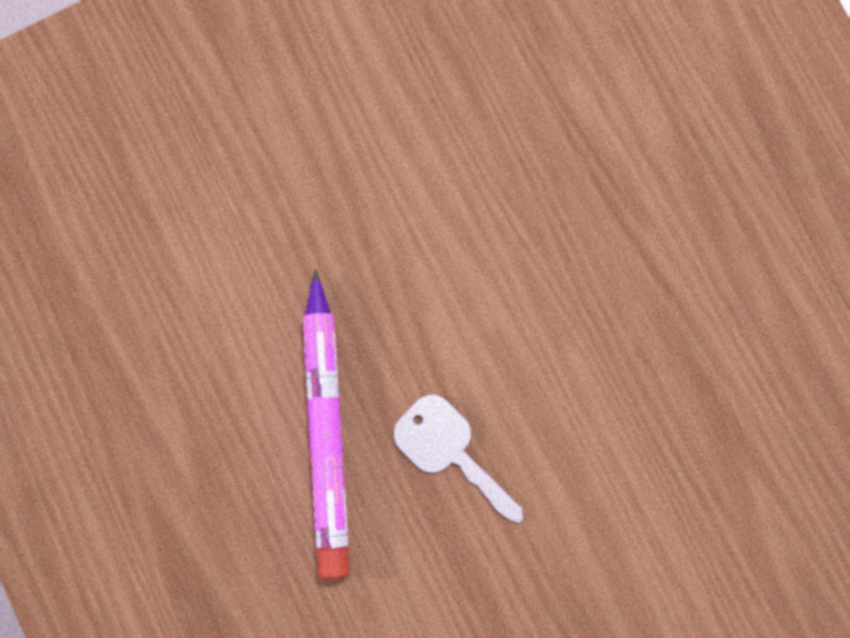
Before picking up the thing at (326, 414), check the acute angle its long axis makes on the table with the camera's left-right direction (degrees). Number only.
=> 86
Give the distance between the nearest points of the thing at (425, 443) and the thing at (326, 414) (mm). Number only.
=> 19
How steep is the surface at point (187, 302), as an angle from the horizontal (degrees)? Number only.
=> 0
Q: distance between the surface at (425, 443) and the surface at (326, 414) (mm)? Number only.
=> 38
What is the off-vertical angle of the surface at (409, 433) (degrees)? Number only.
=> 90
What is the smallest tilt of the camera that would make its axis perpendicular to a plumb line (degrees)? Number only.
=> 84
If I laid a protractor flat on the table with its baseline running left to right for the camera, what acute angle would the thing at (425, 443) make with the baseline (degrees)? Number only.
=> 44
